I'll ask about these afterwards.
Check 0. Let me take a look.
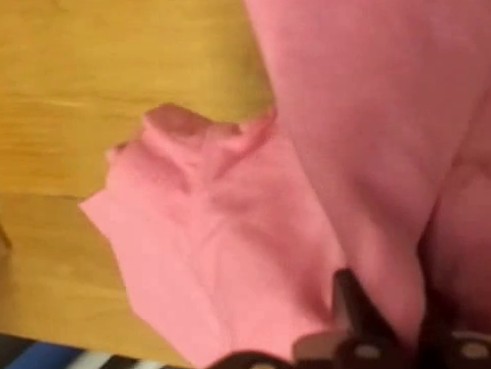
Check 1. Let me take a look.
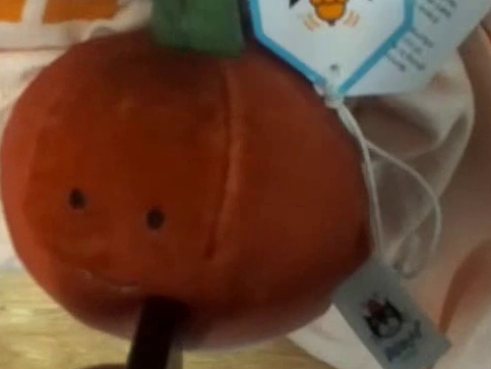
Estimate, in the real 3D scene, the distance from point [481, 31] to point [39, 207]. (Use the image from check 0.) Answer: A string stretched from point [481, 31] to point [39, 207] would measure 381 mm.
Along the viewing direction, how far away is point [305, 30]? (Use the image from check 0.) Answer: Point [305, 30] sits 203 mm from the camera.
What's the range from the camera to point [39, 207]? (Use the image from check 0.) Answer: Point [39, 207] has a depth from the camera of 512 mm.
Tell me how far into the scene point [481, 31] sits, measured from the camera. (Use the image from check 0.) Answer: Looking through the camera, point [481, 31] is about 194 mm away.
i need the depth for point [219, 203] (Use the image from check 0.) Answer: The estimated depth of point [219, 203] from the camera is 208 mm.
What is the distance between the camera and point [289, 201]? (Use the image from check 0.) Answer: The distance from the camera to point [289, 201] is 202 mm.
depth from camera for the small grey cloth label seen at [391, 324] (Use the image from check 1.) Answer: In camera coordinates, the small grey cloth label seen at [391, 324] has a depth of 174 mm.
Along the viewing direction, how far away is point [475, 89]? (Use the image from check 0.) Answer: The estimated depth of point [475, 89] from the camera is 188 mm.
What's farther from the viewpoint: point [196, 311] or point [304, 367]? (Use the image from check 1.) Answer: Between point [196, 311] and point [304, 367], the greater distance from the camera belongs to point [304, 367].
